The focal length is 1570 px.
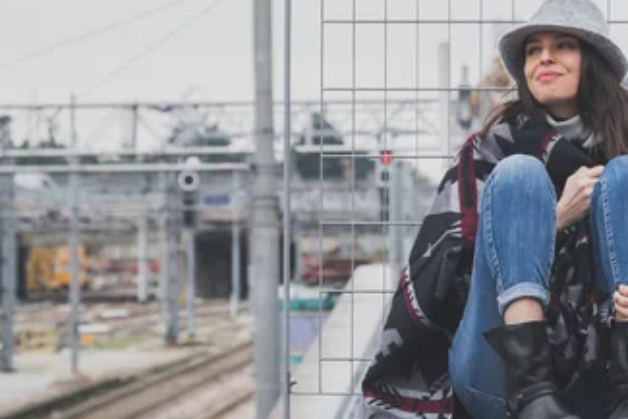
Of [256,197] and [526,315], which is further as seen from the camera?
[256,197]

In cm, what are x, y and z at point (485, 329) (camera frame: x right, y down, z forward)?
(45, 31, 409)

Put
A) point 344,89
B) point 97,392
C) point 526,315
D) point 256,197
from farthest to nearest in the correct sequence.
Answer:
point 97,392
point 256,197
point 344,89
point 526,315

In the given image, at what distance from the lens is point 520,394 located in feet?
13.1

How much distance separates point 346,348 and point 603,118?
4254mm

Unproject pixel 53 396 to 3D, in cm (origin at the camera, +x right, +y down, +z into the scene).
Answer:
(-465, 334, 2843)

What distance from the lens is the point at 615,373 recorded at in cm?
403

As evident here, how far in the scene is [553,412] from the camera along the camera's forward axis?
3968 millimetres

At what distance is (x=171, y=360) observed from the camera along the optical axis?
37881 millimetres

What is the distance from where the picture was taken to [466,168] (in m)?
4.34

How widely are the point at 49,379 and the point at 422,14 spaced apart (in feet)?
93.7

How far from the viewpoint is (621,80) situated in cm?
453

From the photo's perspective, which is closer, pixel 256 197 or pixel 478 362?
pixel 478 362

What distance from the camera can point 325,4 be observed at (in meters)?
4.69

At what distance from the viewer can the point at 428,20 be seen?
472cm

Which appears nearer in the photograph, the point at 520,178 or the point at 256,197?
the point at 520,178

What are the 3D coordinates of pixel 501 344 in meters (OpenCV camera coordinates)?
(0.47, 0.34, 3.95)

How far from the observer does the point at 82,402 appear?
1152 inches

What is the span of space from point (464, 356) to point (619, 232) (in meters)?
0.53

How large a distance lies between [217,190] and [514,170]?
41339 millimetres

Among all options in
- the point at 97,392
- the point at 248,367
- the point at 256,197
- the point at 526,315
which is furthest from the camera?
the point at 248,367

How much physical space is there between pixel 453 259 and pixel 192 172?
2969 centimetres

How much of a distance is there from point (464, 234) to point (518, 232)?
0.33 meters
